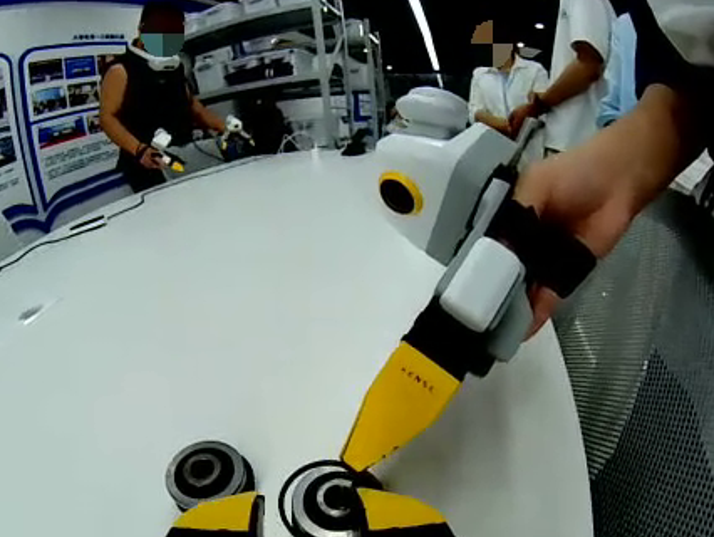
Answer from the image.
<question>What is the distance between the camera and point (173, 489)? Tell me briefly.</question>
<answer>I'd say 4.9 in.</answer>
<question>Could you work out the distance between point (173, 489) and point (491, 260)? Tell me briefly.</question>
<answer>Approximately 6.6 in.</answer>
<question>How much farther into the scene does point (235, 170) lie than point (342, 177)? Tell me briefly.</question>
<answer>It's 13.8 in farther away.</answer>
